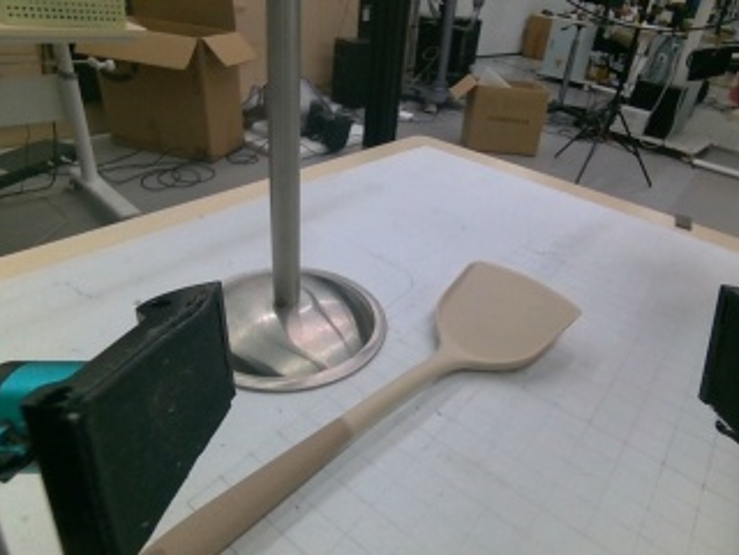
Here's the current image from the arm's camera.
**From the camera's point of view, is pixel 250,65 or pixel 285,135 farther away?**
Pixel 250,65.

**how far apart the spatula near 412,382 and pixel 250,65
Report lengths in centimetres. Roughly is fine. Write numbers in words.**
Two hundred seventy-three centimetres.

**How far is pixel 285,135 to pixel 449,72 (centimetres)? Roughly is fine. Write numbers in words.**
Four hundred nine centimetres.

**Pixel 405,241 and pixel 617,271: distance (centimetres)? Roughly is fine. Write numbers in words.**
Twenty-two centimetres.

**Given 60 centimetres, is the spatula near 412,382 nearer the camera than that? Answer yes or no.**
Yes.

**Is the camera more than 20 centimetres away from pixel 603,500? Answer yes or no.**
Yes.

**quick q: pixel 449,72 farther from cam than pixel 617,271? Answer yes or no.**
Yes.

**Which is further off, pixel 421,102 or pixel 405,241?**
Pixel 421,102.

